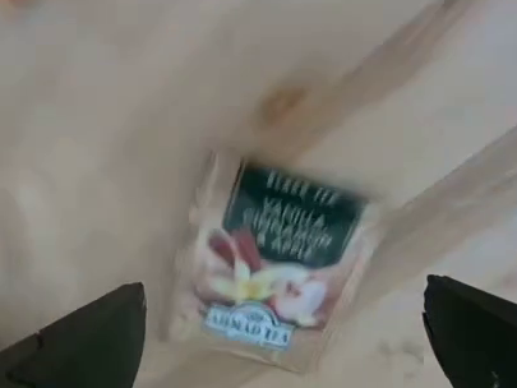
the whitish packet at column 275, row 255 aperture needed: 7 centimetres
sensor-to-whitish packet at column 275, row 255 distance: 16 centimetres
